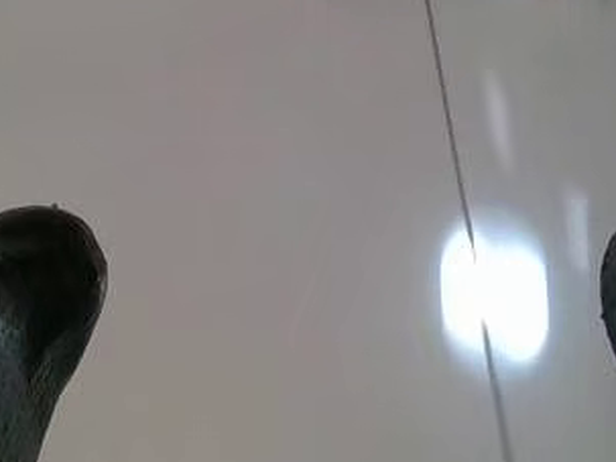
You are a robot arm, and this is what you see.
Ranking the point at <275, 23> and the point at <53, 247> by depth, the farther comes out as the point at <275, 23>.
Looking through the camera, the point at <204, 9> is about 80 cm away.
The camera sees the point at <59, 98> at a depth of 84 cm.
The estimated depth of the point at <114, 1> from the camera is 83 cm.
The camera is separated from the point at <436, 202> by 72 cm.
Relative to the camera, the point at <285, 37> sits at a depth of 78 cm.
